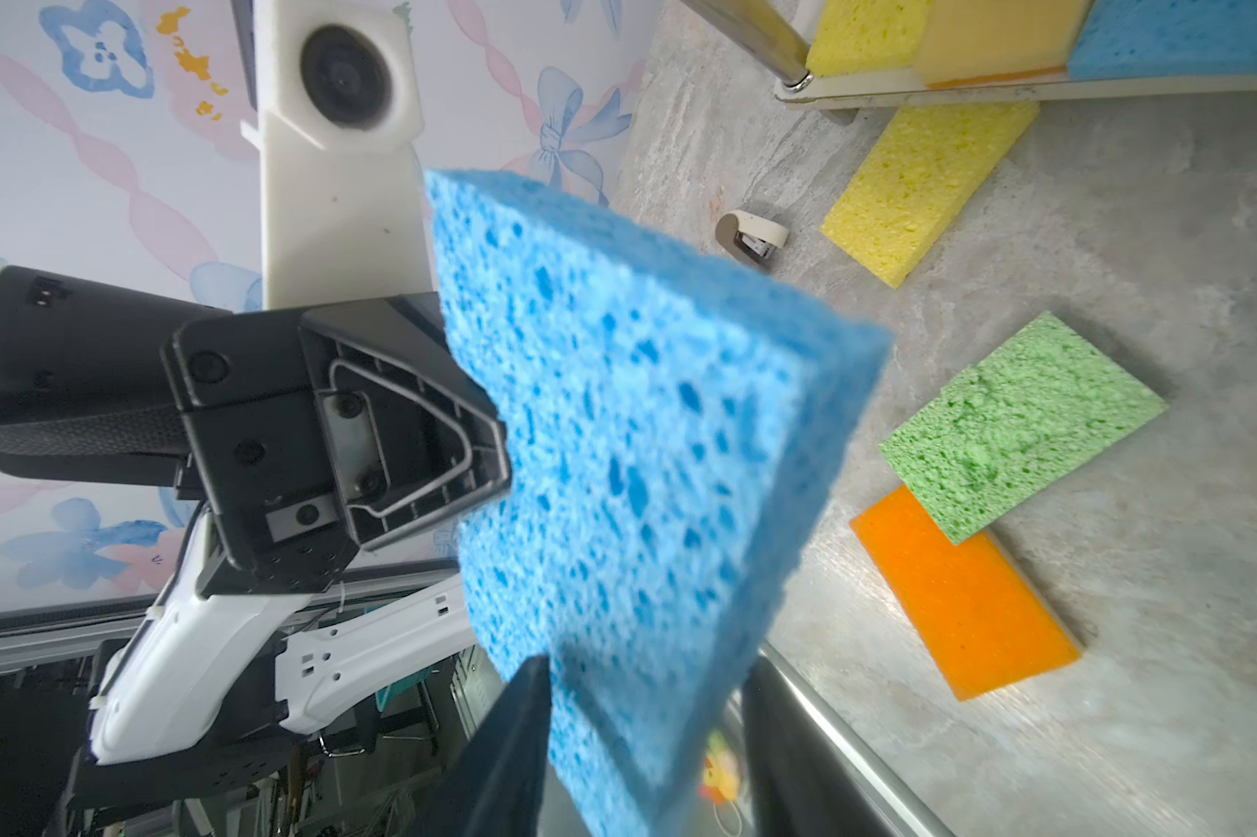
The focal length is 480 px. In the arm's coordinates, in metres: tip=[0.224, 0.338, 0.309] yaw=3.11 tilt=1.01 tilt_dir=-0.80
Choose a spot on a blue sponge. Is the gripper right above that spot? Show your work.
Blue sponge: pixel (679, 383)
Spot straight below the gripper: (639, 683)
Error right in the image ≈ 0.037 m
Error up in the image ≈ 0.046 m
Image right, in the arm's axes = (cos(yaw), sin(yaw)) = (cos(3.11), sin(3.11)) = (-1.000, 0.032)
Image up, in the arm's axes = (-sin(yaw), cos(yaw)) = (-0.032, -1.000)
Move = error right × image right + error up × image up = 0.037 × (-1.000, 0.032) + 0.046 × (-0.032, -1.000) = (-0.038, -0.045) m
Target = tip + move = (0.224, 0.338) + (-0.038, -0.045) = (0.186, 0.293) m
Distance to move = √((-0.038)² + (-0.045)²) = 0.059 m
Lined up (within 0.02 m)? 0.059 ≥ 0.02, so no
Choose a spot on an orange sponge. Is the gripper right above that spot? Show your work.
Orange sponge: pixel (993, 635)
Spot straight below the gripper: (639, 683)
Error right in the image ≈ -0.011 m (measured parallel to the ground, though from here the point appears right of the landing spot)
Error up in the image ≈ -0.042 m (measured parallel to the ground, though from here the point appears above the landing spot)
Image right, in the arm's axes = (cos(yaw), sin(yaw)) = (cos(3.11), sin(3.11)) = (-1.000, 0.032)
Image up, in the arm's axes = (-sin(yaw), cos(yaw)) = (-0.032, -1.000)
Move = error right × image right + error up × image up = -0.011 × (-1.000, 0.032) + (-0.042) × (-0.032, -1.000) = (0.012, 0.042) m
Target = tip + move = (0.224, 0.338) + (0.012, 0.042) = (0.236, 0.380) m
Distance to move = √(0.012² + 0.042²) = 0.044 m
Lined up (within 0.02 m)? 0.044 ≥ 0.02, so no
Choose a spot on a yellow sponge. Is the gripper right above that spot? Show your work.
Yellow sponge: pixel (941, 145)
Spot straight below the gripper: (639, 683)
Error right in the image ≈ -0.007 m (measured parallel to the ground, though from here the point appears right of the landing spot)
Error up in the image ≈ 0.246 m
Image right, in the arm's axes = (cos(yaw), sin(yaw)) = (cos(3.11), sin(3.11)) = (-1.000, 0.032)
Image up, in the arm's axes = (-sin(yaw), cos(yaw)) = (-0.032, -1.000)
Move = error right × image right + error up × image up = -0.007 × (-1.000, 0.032) + 0.246 × (-0.032, -1.000) = (-0.001, -0.246) m
Target = tip + move = (0.224, 0.338) + (-0.001, -0.246) = (0.223, 0.092) m
Distance to move = √((-0.001)² + (-0.246)²) = 0.246 m
Lined up (within 0.02 m)? 0.246 ≥ 0.02, so no
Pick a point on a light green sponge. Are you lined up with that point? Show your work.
Light green sponge: pixel (1046, 403)
Spot straight below the gripper: (639, 683)
Error right in the image ≈ 0.029 m
Error up in the image ≈ 0.079 m
Image right, in the arm's axes = (cos(yaw), sin(yaw)) = (cos(3.11), sin(3.11)) = (-1.000, 0.032)
Image up, in the arm's axes = (-sin(yaw), cos(yaw)) = (-0.032, -1.000)
Move = error right × image right + error up × image up = 0.029 × (-1.000, 0.032) + 0.079 × (-0.032, -1.000) = (-0.032, -0.078) m
Target = tip + move = (0.224, 0.338) + (-0.032, -0.078) = (0.192, 0.260) m
Distance to move = √((-0.032)² + (-0.078)²) = 0.084 m
Lined up (within 0.02 m)? 0.084 ≥ 0.02, so no
